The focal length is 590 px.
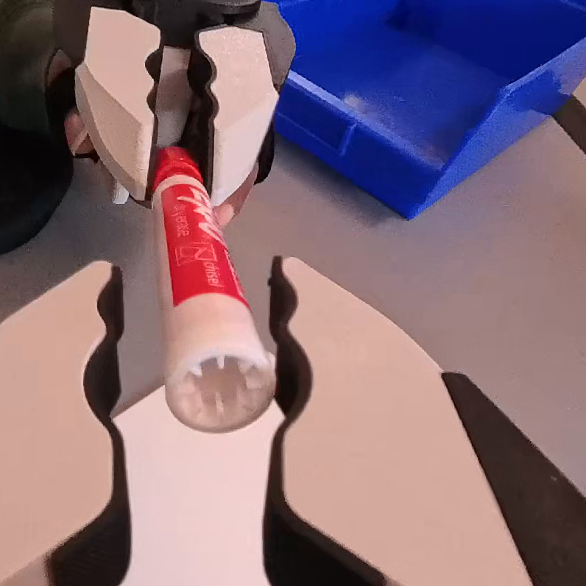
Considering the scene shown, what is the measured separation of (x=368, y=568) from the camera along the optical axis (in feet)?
0.219

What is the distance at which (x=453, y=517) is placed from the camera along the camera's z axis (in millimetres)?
74

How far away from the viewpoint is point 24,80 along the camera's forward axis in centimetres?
30.6

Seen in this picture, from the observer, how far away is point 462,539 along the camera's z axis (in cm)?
7.2
